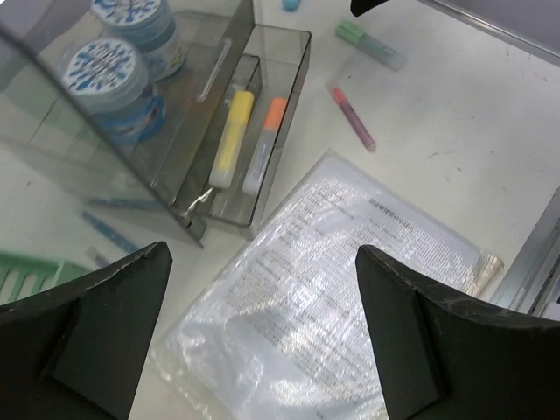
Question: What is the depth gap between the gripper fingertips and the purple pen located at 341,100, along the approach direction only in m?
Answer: 0.334

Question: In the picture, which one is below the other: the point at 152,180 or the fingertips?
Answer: the fingertips

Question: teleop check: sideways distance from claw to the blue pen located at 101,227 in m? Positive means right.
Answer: -0.205

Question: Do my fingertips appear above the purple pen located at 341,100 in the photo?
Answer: no

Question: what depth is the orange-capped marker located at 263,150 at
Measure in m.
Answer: 0.368

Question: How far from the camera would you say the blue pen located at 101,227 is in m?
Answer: 0.417

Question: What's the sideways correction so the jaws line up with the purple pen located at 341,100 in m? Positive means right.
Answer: +0.096

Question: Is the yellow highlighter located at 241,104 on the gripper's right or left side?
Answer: left

